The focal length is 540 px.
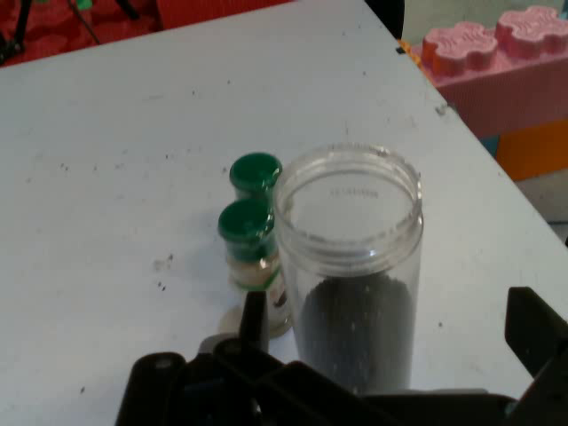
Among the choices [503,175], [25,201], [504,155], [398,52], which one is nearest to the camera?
[503,175]

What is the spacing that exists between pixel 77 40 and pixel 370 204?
89.3cm

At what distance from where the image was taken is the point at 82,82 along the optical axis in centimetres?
68.7

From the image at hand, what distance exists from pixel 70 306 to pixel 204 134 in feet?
0.75

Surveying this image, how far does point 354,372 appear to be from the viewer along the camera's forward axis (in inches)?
10.16

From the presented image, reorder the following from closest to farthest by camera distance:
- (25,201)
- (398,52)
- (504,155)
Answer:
(25,201) → (398,52) → (504,155)

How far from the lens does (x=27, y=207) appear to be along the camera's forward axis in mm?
526

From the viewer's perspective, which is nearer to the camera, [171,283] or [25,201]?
[171,283]

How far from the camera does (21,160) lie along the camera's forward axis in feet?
1.92

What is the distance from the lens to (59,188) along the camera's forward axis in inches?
21.25

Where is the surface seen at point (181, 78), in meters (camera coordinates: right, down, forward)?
(-0.126, -0.165, 0.661)

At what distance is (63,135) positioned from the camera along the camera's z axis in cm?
60.6

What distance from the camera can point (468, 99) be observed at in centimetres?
103.2

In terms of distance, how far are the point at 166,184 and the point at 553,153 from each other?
39.61 inches

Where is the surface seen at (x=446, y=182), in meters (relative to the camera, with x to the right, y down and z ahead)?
(0.143, -0.027, 0.473)

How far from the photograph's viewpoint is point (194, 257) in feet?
1.48

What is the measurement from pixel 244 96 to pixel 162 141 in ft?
0.36

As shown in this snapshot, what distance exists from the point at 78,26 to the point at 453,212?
2.673ft

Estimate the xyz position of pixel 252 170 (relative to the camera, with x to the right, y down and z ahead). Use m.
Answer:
(-0.021, -0.028, 0.359)

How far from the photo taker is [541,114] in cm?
109.9

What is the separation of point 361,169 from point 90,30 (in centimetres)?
73.9

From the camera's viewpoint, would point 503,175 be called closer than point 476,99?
Yes

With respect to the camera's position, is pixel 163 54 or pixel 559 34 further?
pixel 559 34
